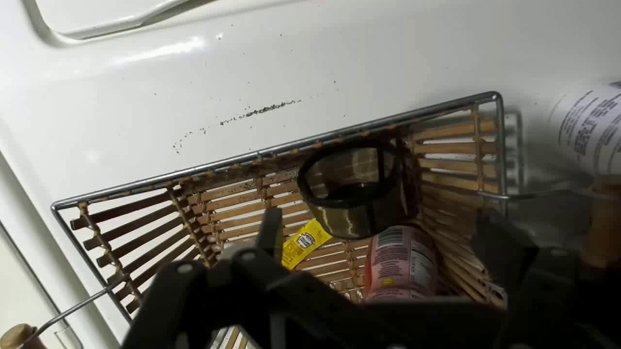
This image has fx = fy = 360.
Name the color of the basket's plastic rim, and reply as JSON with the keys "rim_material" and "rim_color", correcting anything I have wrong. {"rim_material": "metal, not plastic", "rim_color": "grey"}
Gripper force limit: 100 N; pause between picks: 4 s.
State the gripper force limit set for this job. The gripper force limit is 100 N.
Identify whichever of the yellow packet at x=304, y=243 and the dark round cup at x=335, y=218 lies farther from the camera. yellow packet
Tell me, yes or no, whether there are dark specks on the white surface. Yes, a line of dark specks is scattered on the white surface.
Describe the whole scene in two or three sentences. A rectangular basket with a metal wire rim and slatted sides sits on a glossy white surface. Inside it are a dark round container, a small yellow packet and a reddish labelled container. Black gripper parts cover the bottom of the view, and a white labelled container is partly visible at the right edge.
Between the surface at x=4, y=38 and the surface at x=104, y=73, how far is it (cm)? Round it. 8
Which one's nearer, the surface at x=95, y=182 or the surface at x=489, y=244? surface at x=489, y=244
I need the actual distance from the yellow packet at x=304, y=243 to the dark round cup at x=335, y=218, not the on-screen one. Answer in cm. Round it. 11
